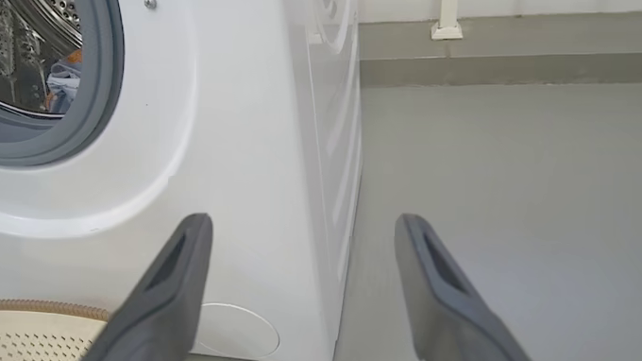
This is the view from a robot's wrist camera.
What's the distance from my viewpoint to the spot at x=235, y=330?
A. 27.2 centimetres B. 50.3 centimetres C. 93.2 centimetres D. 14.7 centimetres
B
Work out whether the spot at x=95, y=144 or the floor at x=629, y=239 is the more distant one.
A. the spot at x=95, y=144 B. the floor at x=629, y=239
B
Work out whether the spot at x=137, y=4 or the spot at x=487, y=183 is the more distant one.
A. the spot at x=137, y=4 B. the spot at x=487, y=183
B
